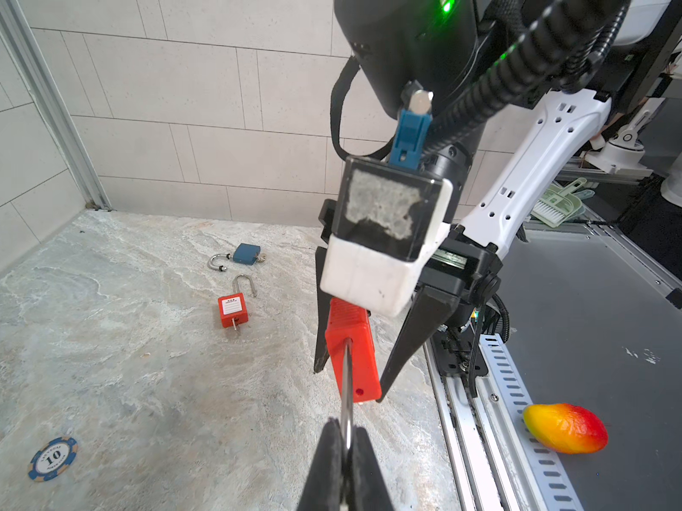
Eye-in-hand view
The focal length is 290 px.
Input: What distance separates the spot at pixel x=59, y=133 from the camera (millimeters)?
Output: The depth is 596mm.
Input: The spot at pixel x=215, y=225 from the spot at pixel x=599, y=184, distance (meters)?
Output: Close to 1.262m.
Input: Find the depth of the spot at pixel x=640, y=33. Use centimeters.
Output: About 28.0cm from the camera.
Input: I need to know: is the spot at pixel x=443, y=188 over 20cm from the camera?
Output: no
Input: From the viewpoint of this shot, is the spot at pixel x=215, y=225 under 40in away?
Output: yes
